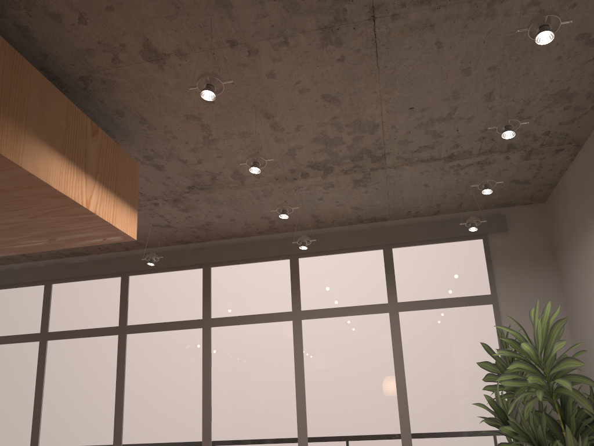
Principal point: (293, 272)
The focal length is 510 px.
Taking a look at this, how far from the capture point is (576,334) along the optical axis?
472cm

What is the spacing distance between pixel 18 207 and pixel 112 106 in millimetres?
911

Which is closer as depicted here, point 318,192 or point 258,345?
point 318,192

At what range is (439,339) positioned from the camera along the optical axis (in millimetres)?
5121

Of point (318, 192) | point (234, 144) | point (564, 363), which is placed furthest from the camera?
point (318, 192)

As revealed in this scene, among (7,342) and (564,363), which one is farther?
(7,342)

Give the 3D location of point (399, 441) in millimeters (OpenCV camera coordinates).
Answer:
(1026, 1627, 4956)

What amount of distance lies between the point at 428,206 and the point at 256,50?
286 centimetres

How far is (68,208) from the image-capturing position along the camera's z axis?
2953 mm

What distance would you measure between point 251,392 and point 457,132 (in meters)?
3.24

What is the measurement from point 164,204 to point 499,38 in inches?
125

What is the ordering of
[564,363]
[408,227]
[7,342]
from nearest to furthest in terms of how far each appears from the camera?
[564,363], [408,227], [7,342]

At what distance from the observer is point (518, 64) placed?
3101 millimetres

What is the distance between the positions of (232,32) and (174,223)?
2.86 meters

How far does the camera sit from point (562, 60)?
122 inches

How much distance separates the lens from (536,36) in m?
2.20

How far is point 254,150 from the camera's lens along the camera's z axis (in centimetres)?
396

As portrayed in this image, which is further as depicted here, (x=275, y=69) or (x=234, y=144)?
(x=234, y=144)

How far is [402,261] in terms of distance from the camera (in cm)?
540

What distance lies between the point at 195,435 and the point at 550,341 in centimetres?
360

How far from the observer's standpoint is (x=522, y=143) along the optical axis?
404 centimetres

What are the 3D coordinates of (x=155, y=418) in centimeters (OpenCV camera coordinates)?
(-148, 157, 552)

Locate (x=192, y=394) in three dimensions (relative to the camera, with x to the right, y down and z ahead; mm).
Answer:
(-1087, 1308, 5505)
